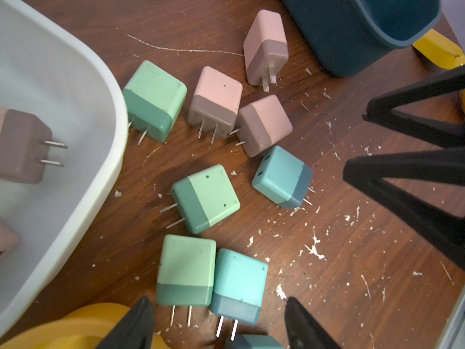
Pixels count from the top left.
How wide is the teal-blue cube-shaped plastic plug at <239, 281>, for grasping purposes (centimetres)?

around 4.2 cm

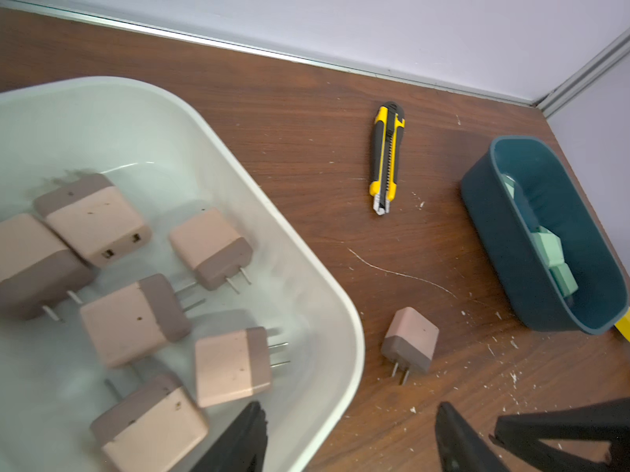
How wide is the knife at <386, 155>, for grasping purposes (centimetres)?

around 3.6 cm

